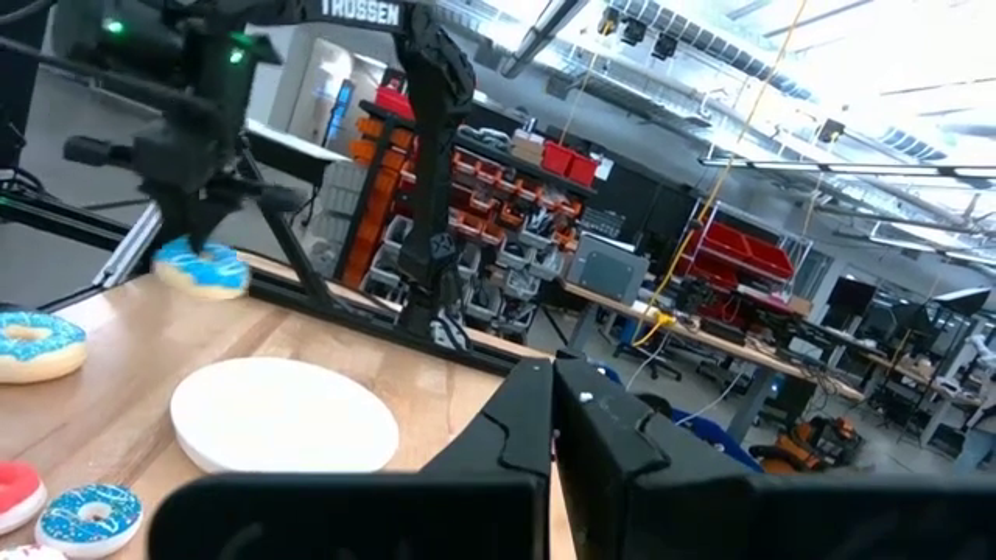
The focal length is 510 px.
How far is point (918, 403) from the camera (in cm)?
419.5
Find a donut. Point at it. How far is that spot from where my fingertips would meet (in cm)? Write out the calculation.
Where the fingertips would meet: pixel (549, 369), depth ~ 10.9 cm
Donut: pixel (204, 268), depth ~ 45.4 cm
Forward = object depth - fingertip depth = 45.4 - 10.9 = 34.5 cm
Right of the fingertips ~ -27.7 cm
Down from the fingertips ~ -3.2 cm
Distance = sqrt(forward**2 + right**2 + down**2) = sqrt(34.5**2 + (-27.7)**2 + (-3.2)**2) = 44.4 cm
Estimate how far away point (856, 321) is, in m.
4.14
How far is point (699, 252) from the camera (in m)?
3.71
